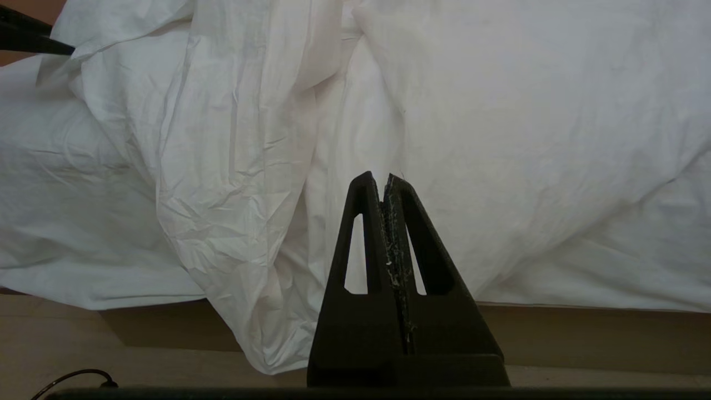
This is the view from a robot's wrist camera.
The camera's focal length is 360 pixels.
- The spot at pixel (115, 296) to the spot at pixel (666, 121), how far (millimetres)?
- About 734 millimetres, straight-line.
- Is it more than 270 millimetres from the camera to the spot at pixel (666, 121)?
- yes
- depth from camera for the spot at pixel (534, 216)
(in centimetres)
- Somewhere near 34.7 centimetres.
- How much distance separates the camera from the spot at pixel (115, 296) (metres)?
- I'd say 0.544 metres.
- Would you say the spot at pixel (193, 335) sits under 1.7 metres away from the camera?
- yes
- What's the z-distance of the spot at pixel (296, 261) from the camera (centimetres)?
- About 43.0 centimetres.
